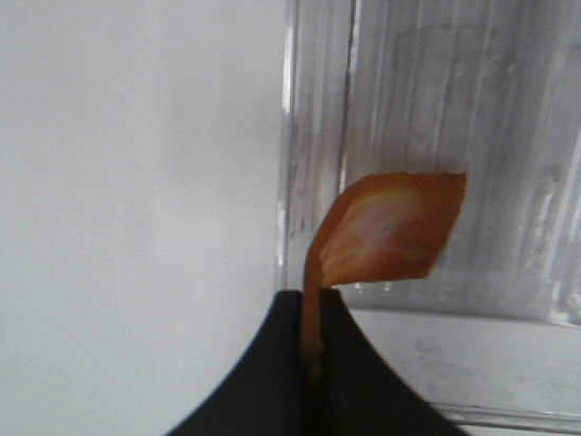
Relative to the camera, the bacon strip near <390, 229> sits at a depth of 17.8 centimetres.
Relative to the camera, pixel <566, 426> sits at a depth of 17.1 centimetres.
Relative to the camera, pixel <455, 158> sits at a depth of 18.3 centimetres.
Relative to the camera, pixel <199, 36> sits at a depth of 17.5 centimetres.
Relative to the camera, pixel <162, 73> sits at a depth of 18.1 centimetres.
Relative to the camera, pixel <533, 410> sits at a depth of 17.2 centimetres.
